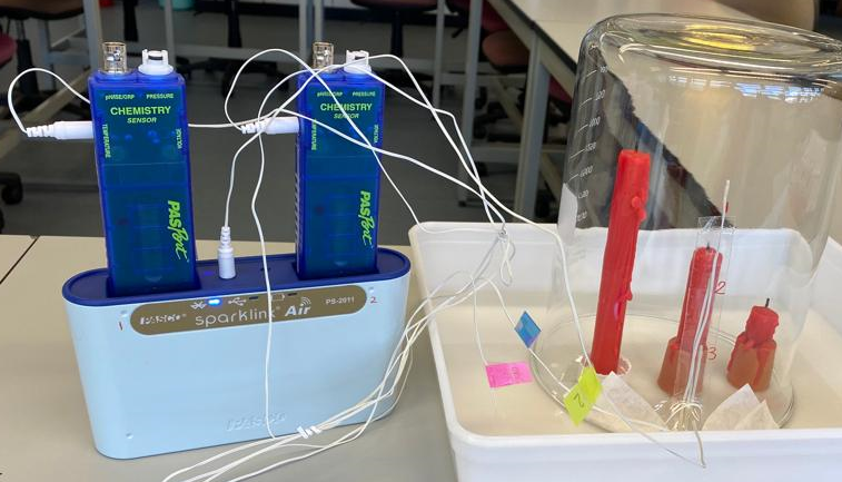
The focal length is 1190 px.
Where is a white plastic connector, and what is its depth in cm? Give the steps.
Position in the image: (63, 130)
Edges: (27, 131), (92, 129)
Apparent size = √((92 - 27)² + (131 - 129)²) = 65 px
True size ≈ 3.0 cm
Distance from the camera = focal length · true size / apparent size = 1190 · 3.0 / 65 = 54.9 cm
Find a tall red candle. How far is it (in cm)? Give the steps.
Position in the image: (620, 256)
Edges: (602, 372), (635, 151)
Apparent size = √((635 - 602)² + (372 - 151)²) = 223 px
True size ≈ 11.0 cm
Distance from the camera = focal length · true size / apparent size = 1190 · 11.0 / 223 = 58.7 cm
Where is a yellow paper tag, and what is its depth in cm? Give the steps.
Position in the image: (583, 395)
Edges: (573, 422), (593, 369)
Apparent size = √((593 - 573)² + (422 - 369)²) = 57 px
True size ≈ 2.7 cm
Distance from the camera = focal length · true size / apparent size = 1190 · 2.7 / 57 = 56.4 cm
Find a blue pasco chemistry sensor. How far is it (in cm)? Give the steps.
Position in the image: (144, 174)
Edges: (124, 45), (155, 292)
Apparent size = √((155 - 124)² + (292 - 45)²) = 249 px
True size ≈ 11.1 cm
Distance from the camera = focal length · true size / apparent size = 1190 · 11.1 / 249 = 53.0 cm
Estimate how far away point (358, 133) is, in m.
0.55
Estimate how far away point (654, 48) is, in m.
0.64
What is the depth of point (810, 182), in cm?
64.9
